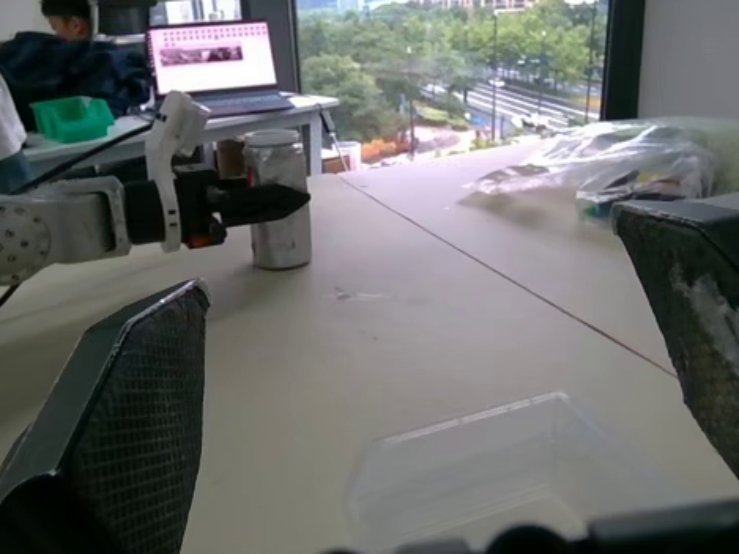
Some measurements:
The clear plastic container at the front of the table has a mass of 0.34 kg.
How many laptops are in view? One
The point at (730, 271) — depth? ~7.1 cm
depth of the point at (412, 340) ~40.6 cm
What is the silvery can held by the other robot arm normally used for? Holding a drink
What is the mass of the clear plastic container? 0.34 kg
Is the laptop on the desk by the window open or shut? Open
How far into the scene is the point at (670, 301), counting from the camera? ~8.7 cm
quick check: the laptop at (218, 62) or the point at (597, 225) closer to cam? the point at (597, 225)
